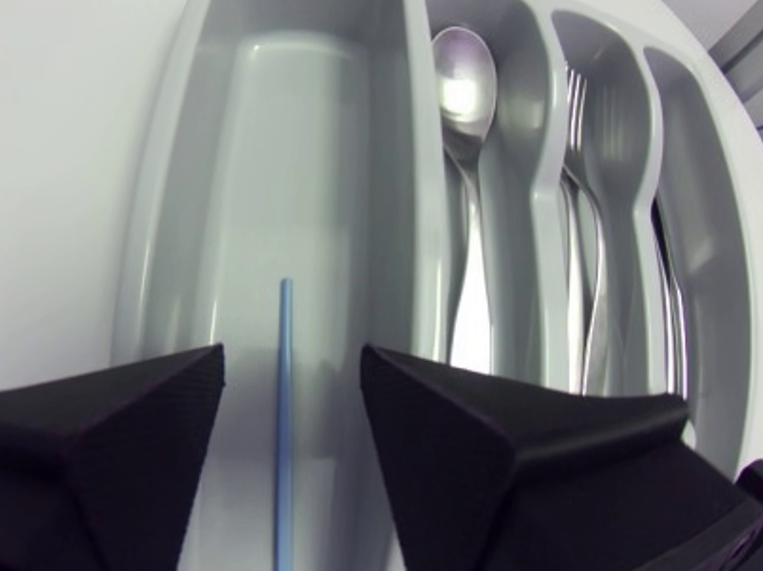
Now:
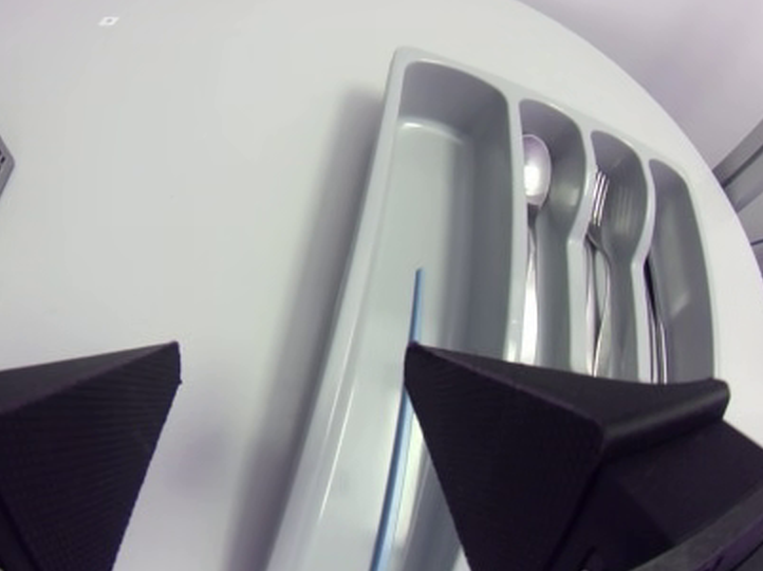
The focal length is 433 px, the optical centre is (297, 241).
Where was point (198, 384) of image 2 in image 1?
hidden
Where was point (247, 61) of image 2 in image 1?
[56, 17]
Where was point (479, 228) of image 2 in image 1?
[378, 194]
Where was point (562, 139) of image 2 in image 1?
[507, 27]
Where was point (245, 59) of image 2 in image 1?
[54, 15]
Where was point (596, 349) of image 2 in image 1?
[586, 349]
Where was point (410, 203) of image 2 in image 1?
[269, 169]
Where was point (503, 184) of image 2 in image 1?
[404, 122]
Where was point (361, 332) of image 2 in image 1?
hidden
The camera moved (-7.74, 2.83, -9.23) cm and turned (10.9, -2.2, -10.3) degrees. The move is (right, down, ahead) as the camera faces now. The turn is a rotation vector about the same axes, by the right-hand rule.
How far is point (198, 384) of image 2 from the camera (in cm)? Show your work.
In image 1: hidden, so can't triangulate
Depth by eye ≈ 21.6 cm
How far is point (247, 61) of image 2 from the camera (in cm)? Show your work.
In image 1: (56, 17)
Lens distortion: too large to triangulate
Depth by eye ≈ 33.7 cm
